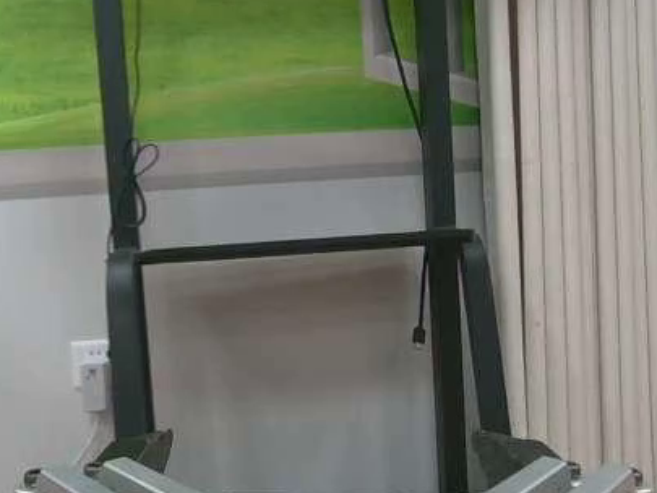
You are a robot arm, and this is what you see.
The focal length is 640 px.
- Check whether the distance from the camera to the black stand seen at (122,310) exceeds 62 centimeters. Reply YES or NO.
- YES
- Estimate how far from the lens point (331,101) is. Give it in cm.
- 117.0 centimeters
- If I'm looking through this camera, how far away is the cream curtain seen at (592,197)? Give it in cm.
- 110.6 centimeters
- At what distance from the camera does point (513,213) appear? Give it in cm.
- 108.7 centimeters
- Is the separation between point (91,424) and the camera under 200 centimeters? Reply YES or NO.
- YES
